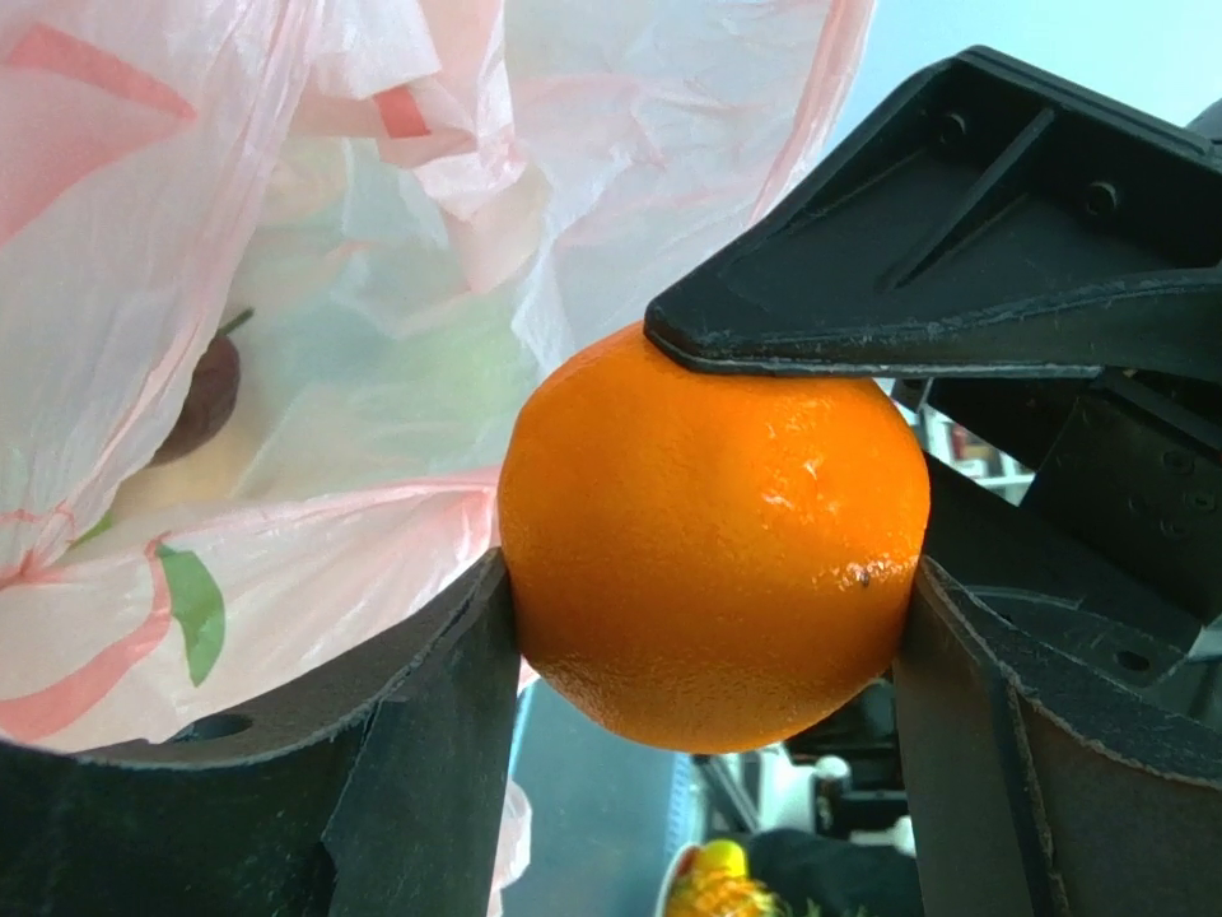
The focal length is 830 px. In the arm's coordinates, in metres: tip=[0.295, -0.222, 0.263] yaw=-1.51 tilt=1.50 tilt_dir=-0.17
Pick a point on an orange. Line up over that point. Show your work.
Orange: pixel (713, 498)
Spot straight below the gripper: (131, 628)
Offset right in the picture ~ -0.036 m, ignoring height (the point only appears right of the landing spot because of the viewpoint)
Offset up in the picture ~ -0.003 m
Picture right, in the arm's axes = (cos(yaw), sin(yaw)) = (cos(-1.51), sin(-1.51)) = (0.061, -0.998)
Picture up, in the arm's axes = (-sin(yaw), cos(yaw)) = (0.998, 0.061)
Move = offset right * picture right + offset up * picture up = -0.036 * (0.061, -0.998) + (-0.003) * (0.998, 0.061) = (-0.005, 0.036) m
Goal = tip + move = (0.295, -0.222) + (-0.005, 0.036) = (0.290, -0.186) m
Distance to move = sqrt((-0.005)**2 + 0.036**2) = 0.036 m
Lined up to begin with (within 0.02 m)? 0.036 >= 0.02, so no
